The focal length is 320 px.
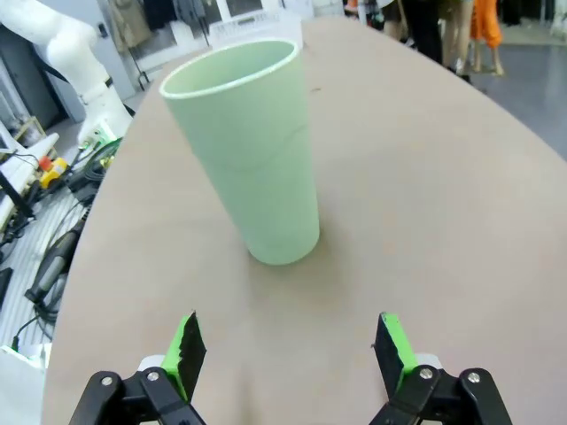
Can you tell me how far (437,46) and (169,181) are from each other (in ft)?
6.729

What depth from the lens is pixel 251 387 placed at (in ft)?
0.656

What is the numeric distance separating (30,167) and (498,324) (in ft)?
4.109

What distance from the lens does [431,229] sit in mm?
257

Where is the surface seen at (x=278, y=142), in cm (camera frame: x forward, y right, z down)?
(18.3, -0.3, -4.8)

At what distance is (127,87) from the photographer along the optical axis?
3508 millimetres

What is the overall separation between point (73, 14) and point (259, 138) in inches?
169.37

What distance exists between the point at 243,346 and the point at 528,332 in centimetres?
21.1

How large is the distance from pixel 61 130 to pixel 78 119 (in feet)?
1.121

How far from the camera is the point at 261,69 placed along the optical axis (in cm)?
21.1

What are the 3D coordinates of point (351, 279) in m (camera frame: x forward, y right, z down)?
(0.243, 0.052, 0.042)

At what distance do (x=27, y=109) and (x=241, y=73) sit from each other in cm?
552.0

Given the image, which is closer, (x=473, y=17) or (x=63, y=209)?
(x=63, y=209)

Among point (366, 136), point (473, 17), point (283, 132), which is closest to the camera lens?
point (283, 132)

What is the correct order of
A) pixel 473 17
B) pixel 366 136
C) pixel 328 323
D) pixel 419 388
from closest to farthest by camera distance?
pixel 419 388 → pixel 328 323 → pixel 366 136 → pixel 473 17

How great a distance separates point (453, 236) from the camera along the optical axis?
24.6cm

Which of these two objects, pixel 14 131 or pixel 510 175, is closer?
pixel 510 175

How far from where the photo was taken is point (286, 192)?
213 mm

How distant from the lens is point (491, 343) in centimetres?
17.9

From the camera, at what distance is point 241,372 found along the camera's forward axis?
20.9 centimetres

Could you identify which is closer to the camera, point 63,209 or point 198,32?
point 63,209

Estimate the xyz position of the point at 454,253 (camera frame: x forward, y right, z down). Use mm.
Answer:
(235, 138, 23)

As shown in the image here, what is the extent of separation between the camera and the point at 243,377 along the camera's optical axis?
8.12 inches
